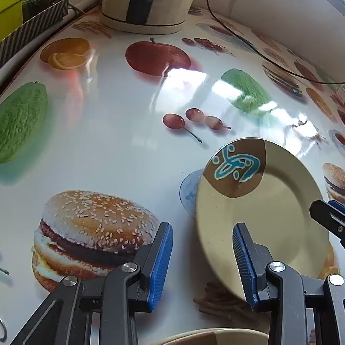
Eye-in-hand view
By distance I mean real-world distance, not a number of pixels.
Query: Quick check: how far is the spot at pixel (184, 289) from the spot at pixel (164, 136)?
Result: Close to 12.3 cm.
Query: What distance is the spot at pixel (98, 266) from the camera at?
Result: Somewhere near 11.8 cm.
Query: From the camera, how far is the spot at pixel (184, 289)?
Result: 12.4 cm or so.
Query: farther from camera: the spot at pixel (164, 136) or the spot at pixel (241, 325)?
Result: the spot at pixel (164, 136)
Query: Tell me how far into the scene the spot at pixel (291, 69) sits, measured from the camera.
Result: Roughly 33.8 cm.
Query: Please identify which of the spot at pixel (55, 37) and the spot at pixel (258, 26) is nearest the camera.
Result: Closer: the spot at pixel (55, 37)
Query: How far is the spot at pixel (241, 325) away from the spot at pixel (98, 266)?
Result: Around 11.6 cm.
